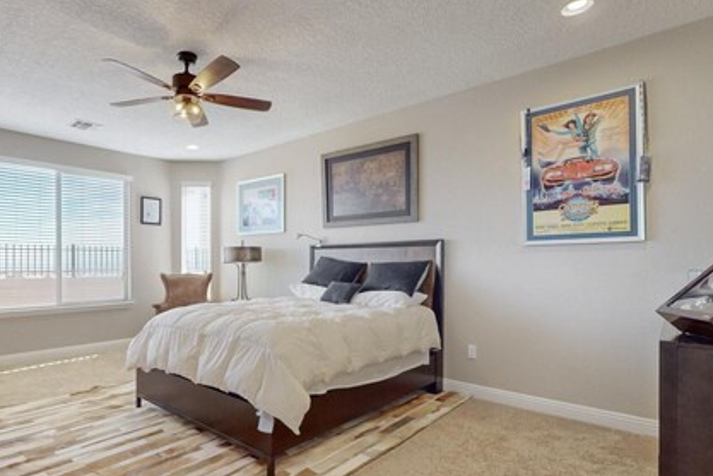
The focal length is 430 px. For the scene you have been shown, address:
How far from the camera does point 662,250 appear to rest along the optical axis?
9.92 ft

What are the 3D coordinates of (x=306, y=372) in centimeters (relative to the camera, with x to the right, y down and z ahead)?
(-29, 76, 237)

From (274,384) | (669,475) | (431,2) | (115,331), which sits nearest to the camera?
(669,475)

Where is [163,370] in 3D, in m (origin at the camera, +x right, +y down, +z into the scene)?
(-1.37, 0.94, 2.87)

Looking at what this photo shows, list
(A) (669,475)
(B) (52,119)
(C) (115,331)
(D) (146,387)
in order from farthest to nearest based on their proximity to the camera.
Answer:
(C) (115,331)
(B) (52,119)
(D) (146,387)
(A) (669,475)

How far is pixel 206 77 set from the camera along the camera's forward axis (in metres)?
2.72

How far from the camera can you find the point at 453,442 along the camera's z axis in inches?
109

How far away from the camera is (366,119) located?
179 inches

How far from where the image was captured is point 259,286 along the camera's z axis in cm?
555

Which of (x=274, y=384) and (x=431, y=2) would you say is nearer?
(x=274, y=384)

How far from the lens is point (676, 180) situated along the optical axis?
3010mm

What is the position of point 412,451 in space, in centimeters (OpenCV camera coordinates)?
(32, 130, 260)

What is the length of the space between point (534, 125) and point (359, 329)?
81.7 inches

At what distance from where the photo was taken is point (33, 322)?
4552 mm

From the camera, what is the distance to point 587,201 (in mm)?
3283

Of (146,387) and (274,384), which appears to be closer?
(274,384)

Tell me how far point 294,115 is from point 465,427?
3.16 metres

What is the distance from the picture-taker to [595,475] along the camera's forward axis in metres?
2.40

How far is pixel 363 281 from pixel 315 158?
167 centimetres

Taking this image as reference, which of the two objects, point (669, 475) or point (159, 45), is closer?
point (669, 475)

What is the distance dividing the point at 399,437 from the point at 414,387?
2.50 feet

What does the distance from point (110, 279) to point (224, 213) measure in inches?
69.4

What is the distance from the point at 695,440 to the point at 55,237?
19.2 ft
